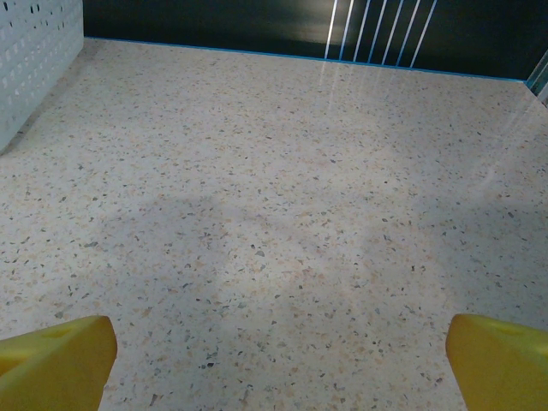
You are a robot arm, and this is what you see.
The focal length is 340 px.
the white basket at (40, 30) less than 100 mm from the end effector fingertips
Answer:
No
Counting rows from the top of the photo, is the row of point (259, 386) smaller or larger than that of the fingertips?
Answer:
Larger
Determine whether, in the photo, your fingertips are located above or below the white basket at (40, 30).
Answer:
Below
